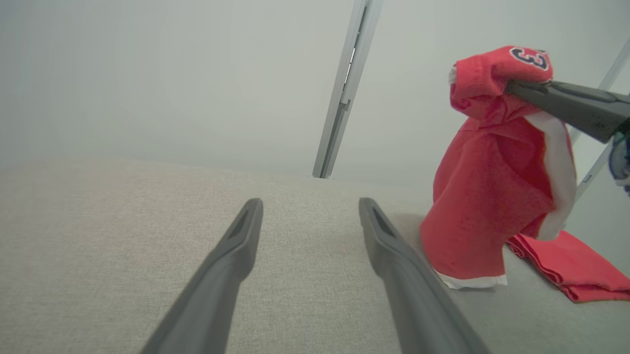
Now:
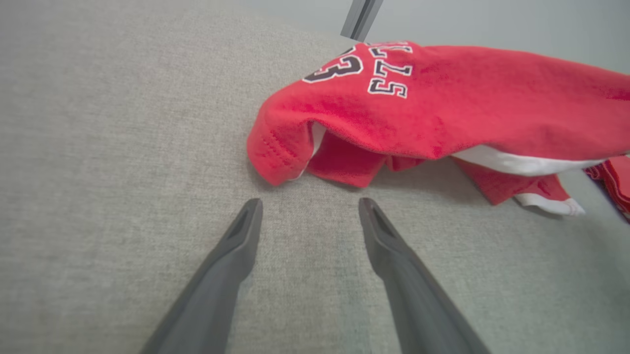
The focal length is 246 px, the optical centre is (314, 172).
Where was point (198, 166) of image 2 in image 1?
hidden
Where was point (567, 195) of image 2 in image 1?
[483, 280]
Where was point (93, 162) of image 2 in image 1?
[165, 308]
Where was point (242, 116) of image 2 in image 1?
hidden
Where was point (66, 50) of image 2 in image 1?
[139, 236]
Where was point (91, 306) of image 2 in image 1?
out of view
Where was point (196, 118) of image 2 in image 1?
hidden
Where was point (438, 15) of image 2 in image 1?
[386, 141]
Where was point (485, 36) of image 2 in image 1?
[427, 148]
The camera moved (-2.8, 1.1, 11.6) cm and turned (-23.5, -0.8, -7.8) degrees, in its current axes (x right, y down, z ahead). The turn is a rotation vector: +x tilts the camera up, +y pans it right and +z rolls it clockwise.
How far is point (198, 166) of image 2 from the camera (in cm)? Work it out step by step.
Same point in image 1: hidden, so can't triangulate
Depth by eye ≈ 12.0 cm
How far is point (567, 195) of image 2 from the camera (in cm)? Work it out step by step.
Same point in image 1: (483, 280)
Lens distortion: too large to triangulate
Depth by eye ≈ 21.5 cm
